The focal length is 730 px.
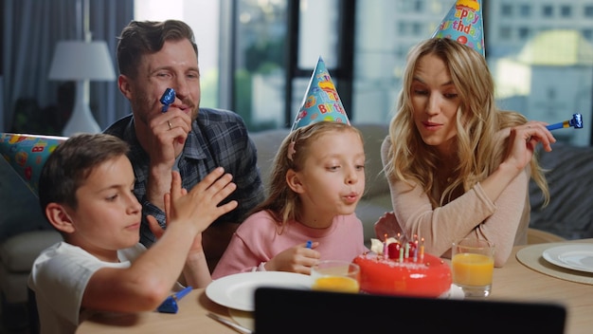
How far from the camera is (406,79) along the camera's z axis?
179 centimetres

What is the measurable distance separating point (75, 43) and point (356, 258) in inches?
126

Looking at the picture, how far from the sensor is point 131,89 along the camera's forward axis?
5.24 feet

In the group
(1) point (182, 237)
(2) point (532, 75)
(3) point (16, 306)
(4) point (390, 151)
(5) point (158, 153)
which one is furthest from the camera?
(2) point (532, 75)

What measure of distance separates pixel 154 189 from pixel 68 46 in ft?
9.36

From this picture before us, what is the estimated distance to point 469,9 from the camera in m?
1.87

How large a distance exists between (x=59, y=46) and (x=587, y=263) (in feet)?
11.0

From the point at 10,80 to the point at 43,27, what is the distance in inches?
15.2

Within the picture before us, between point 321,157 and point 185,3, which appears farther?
point 185,3

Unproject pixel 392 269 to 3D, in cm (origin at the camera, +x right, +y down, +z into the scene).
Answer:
(17, 18, 131)

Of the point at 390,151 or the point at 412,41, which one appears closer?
the point at 390,151

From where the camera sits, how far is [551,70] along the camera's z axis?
4602 millimetres

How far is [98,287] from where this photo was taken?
1175mm

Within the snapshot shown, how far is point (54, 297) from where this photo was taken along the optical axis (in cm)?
123

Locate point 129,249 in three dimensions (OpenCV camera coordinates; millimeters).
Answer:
(-325, 159, 1420)

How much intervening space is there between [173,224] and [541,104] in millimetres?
3862

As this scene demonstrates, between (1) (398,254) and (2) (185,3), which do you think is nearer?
(1) (398,254)

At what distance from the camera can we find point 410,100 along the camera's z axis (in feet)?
5.85

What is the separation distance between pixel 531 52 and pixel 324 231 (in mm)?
3439

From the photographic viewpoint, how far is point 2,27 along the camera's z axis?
4.44 meters

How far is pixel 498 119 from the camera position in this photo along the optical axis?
6.07 feet

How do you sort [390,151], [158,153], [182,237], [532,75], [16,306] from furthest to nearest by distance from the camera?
[532,75], [16,306], [390,151], [158,153], [182,237]

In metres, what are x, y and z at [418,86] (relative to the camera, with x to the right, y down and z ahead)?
(0.29, -0.19, 1.76)
